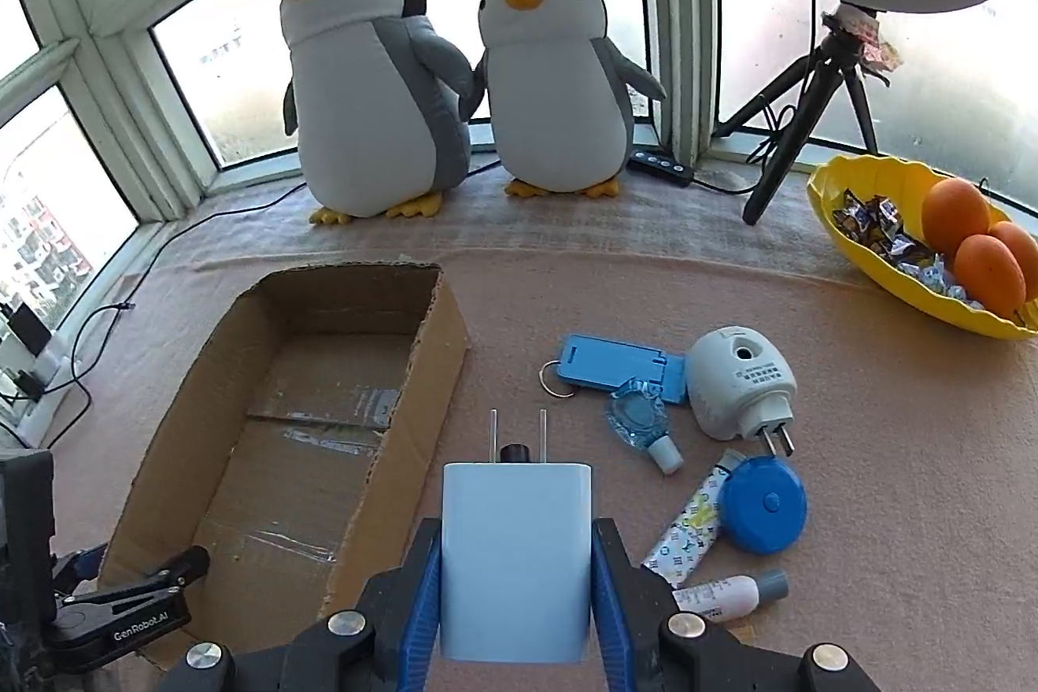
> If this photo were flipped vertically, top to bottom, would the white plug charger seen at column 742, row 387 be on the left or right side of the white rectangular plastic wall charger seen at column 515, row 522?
right
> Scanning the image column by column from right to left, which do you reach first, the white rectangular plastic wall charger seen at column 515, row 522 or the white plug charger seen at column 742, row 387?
the white plug charger
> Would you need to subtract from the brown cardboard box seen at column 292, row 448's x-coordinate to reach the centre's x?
no
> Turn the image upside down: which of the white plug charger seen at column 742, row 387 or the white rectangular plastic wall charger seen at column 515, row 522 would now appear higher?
the white rectangular plastic wall charger
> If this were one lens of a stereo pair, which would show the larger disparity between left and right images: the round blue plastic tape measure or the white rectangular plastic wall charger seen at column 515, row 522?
the white rectangular plastic wall charger
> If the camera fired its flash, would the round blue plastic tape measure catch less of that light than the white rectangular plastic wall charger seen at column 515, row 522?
yes
